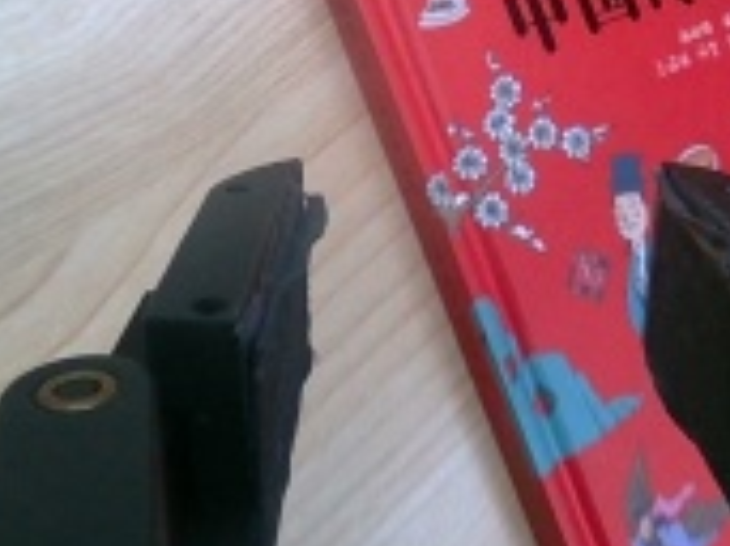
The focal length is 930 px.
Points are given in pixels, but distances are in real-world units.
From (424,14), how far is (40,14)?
0.071m

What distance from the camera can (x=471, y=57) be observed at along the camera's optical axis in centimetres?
18.2

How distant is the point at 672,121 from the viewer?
203 millimetres

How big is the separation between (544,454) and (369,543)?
3.8 centimetres

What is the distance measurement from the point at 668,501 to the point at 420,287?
6.9 centimetres

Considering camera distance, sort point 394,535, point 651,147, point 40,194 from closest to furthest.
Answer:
point 40,194, point 394,535, point 651,147

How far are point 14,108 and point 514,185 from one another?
0.094 metres

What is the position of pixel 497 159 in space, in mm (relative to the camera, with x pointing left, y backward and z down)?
(-26, -183, -23)

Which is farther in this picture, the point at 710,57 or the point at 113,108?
the point at 710,57

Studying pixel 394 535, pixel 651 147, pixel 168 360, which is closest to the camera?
pixel 168 360

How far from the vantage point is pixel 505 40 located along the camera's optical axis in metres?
0.186

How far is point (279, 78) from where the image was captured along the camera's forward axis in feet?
0.580

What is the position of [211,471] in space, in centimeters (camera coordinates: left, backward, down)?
(1.3, -8.0, 1.7)

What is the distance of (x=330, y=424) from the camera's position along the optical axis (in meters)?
0.176

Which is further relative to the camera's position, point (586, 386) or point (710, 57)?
point (710, 57)

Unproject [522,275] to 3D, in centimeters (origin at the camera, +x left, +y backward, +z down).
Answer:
(-3.2, -18.4, 0.0)

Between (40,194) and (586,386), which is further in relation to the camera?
(586,386)

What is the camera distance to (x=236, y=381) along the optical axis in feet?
0.251

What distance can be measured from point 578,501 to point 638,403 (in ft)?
0.080

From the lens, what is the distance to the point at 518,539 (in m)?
0.192

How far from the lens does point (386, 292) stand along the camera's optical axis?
0.601 ft

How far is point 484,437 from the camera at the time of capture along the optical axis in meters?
0.190

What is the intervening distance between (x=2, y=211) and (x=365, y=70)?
0.072 m
